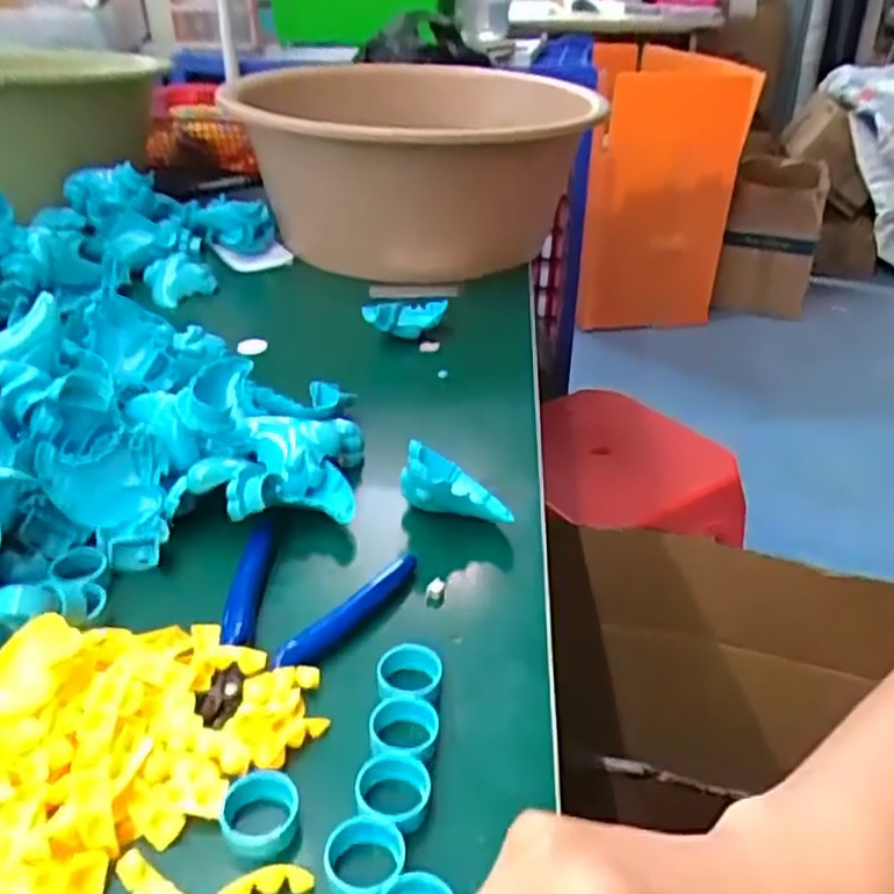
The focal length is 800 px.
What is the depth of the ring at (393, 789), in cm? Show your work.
Edge pixels: (403, 754), (403, 833)
True span ~ 2.7 cm
Span in the image = 833 - 754 = 79 px
Distance = focal length * true span / span in the image = 800 * 2.7 / 79 = 27.3 cm
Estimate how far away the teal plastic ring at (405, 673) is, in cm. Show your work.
Edge pixels: (375, 672), (443, 672)
True span ~ 2.7 cm
Span in the image = 443 - 375 = 68 px
Distance = focal length * true span / span in the image = 800 * 2.7 / 68 = 31.8 cm
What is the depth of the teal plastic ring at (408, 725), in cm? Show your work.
Edge pixels: (368, 729), (439, 729)
True span ~ 2.7 cm
Span in the image = 439 - 368 = 71 px
Distance = focal length * true span / span in the image = 800 * 2.7 / 71 = 30.4 cm
